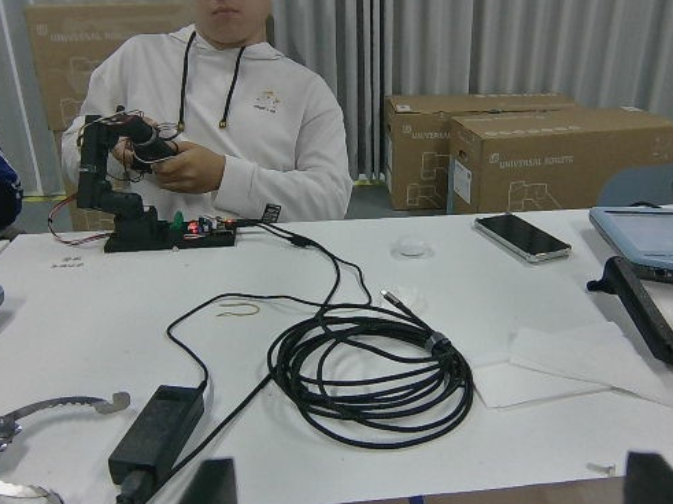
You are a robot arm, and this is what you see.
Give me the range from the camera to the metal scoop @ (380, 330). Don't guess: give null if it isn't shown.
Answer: null
Locate the white desk with one point. Don't guess: give null if it isn't shown.
Answer: (391, 363)
From the spot at (451, 80), how far is the spot at (325, 262)?
Answer: My estimate is 2.52 m.
